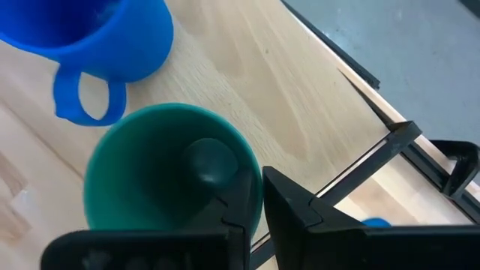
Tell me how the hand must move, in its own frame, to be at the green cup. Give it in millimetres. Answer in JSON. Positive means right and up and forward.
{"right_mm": -61, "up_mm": -18, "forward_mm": 9}

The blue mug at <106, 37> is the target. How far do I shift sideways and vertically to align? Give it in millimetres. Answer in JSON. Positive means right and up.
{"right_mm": -71, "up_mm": 58}

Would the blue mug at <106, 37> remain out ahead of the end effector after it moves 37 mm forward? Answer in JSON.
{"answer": false}

